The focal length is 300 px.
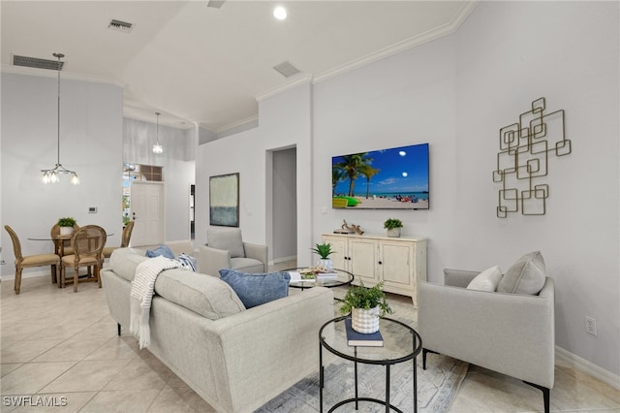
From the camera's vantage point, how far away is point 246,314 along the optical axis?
1551 millimetres

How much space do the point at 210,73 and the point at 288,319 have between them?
5090 millimetres

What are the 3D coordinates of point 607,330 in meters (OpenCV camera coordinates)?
(2.03, 0.84, 2.06)

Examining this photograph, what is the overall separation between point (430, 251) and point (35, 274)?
6.48 meters

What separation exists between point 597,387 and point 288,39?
190 inches

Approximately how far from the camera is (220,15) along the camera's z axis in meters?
3.88

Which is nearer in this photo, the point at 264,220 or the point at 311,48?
the point at 311,48

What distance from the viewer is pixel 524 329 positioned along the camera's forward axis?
5.94ft

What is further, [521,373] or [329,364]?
[329,364]

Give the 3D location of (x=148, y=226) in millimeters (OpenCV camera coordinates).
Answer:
(-4852, 597, 9094)

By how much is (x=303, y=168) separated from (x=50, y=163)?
4525 millimetres

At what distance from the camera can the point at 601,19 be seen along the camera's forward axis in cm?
210

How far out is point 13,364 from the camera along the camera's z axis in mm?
2375

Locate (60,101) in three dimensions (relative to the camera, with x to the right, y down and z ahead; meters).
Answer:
(-4.52, -1.91, 5.48)

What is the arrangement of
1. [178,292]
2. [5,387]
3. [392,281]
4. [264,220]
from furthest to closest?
[264,220]
[392,281]
[5,387]
[178,292]

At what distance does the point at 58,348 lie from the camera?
8.60 feet

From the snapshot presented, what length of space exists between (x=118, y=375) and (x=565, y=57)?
415 cm

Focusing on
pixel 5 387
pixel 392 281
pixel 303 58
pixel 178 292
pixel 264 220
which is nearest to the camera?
pixel 178 292

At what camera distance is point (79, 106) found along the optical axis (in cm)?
562

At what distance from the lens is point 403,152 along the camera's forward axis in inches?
165

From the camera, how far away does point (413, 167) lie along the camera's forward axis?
412 centimetres

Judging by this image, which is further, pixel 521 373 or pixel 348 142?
pixel 348 142

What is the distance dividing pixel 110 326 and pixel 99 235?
198cm
